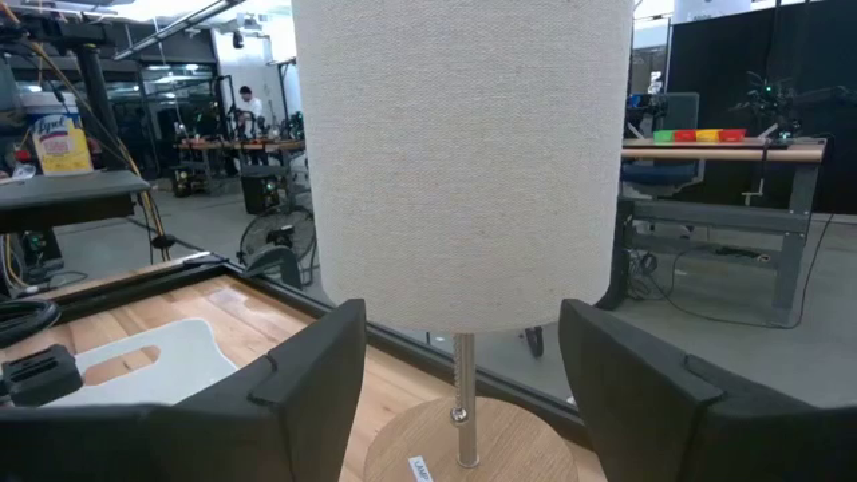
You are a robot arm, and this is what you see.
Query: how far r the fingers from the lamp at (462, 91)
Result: About 3.9 inches from the lamp at (462, 91).
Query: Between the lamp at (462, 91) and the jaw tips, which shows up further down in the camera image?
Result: In the camera image, the jaw tips appear further down.
